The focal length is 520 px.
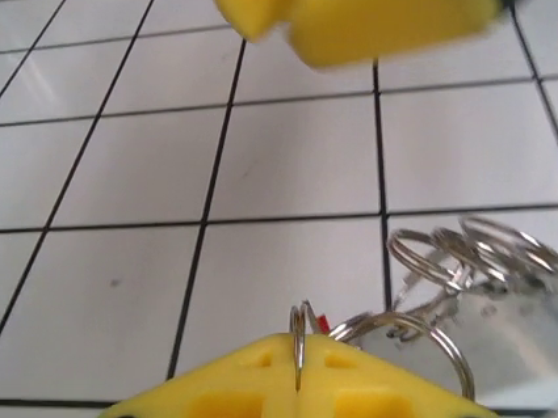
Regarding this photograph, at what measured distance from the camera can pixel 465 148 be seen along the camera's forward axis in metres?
0.293

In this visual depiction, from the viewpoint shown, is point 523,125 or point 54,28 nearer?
point 523,125

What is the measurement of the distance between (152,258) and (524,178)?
205 millimetres

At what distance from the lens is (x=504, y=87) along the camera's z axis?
318 mm

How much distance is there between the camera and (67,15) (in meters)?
0.485

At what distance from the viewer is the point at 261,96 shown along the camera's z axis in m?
0.356

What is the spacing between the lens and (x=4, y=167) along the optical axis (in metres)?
0.361

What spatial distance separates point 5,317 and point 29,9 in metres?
0.356

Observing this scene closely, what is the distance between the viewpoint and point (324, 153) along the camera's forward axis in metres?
0.311

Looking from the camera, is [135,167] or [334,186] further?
[135,167]

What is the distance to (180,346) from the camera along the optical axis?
253 millimetres

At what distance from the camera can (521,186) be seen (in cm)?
27.0

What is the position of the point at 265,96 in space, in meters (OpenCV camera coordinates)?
(-0.009, -0.078, 0.355)

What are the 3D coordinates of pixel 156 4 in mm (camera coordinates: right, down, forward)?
(-112, -188, 466)

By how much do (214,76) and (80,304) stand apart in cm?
18.9

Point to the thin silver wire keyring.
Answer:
(296, 320)

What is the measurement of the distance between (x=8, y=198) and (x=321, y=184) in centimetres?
20.5

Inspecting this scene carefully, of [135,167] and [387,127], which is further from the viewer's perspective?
[135,167]
